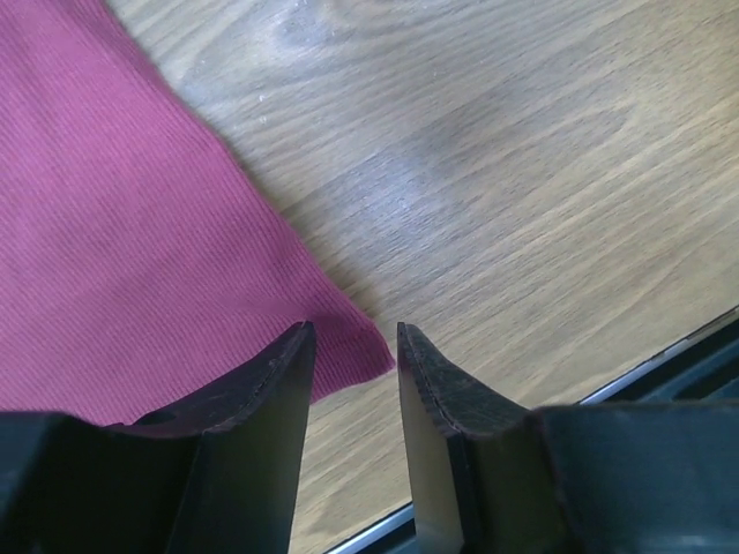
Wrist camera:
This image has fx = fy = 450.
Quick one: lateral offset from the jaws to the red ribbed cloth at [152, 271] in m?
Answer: Left 0.065 meters.
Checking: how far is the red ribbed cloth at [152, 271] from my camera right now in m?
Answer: Around 0.146 meters.
